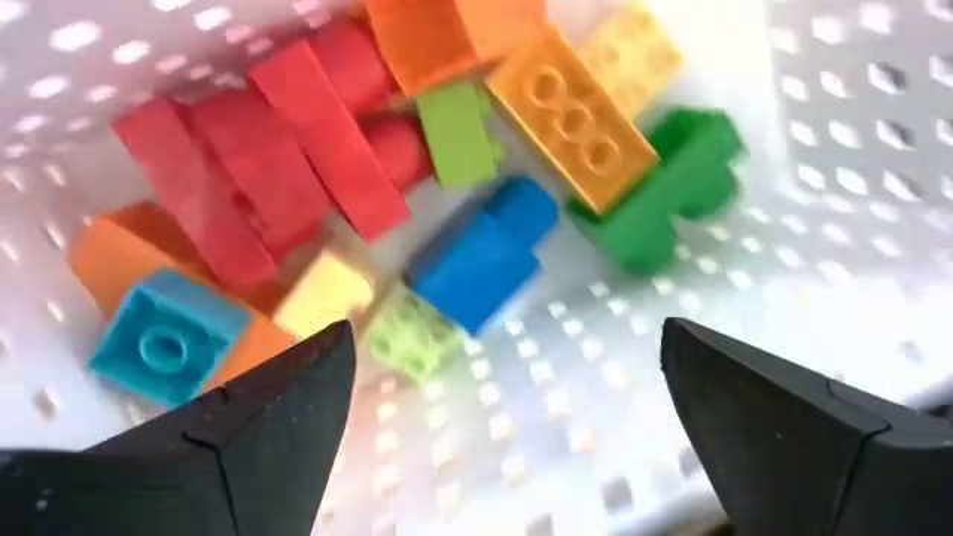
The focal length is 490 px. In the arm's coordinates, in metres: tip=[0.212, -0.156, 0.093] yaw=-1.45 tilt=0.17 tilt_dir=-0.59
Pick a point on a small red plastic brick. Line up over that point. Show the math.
Small red plastic brick: pixel (176, 164)
Spot straight below the gripper: (481, 273)
Error right in the image ≈ -0.098 m
Error up in the image ≈ 0.040 m
Image right, in the arm's axes = (cos(yaw), sin(yaw)) = (cos(-1.45), sin(-1.45)) = (0.121, -0.993)
Image up, in the arm's axes = (-sin(yaw), cos(yaw)) = (0.993, 0.121)
Move = error right × image right + error up × image up = -0.098 × (0.121, -0.993) + 0.040 × (0.993, 0.121) = (0.028, 0.102) m
New position = tip + move = (0.212, -0.156) + (0.028, 0.102) = (0.240, -0.054) m
Distance to move = √(0.028² + 0.102²) = 0.106 m
Lined up already (within 0.02 m)? 0.106 ≥ 0.02, so no
